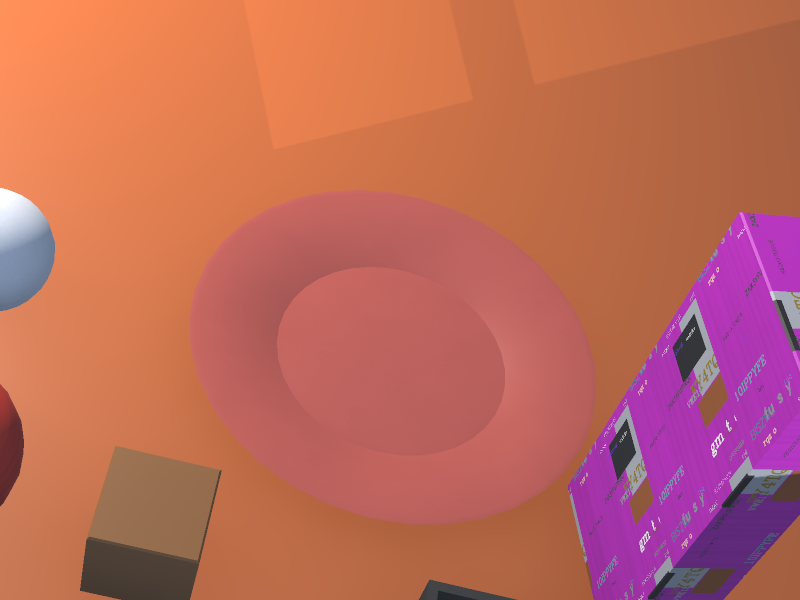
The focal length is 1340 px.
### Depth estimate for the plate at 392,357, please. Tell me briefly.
65.6 cm from the camera.

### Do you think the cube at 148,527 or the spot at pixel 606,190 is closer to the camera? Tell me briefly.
That's the cube at 148,527.

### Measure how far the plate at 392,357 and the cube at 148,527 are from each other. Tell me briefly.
Just about 17.6 cm.

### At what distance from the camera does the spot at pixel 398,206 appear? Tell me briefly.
I'd say 70.8 cm.

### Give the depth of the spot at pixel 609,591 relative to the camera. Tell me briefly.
Roughly 58.3 cm from the viewpoint.

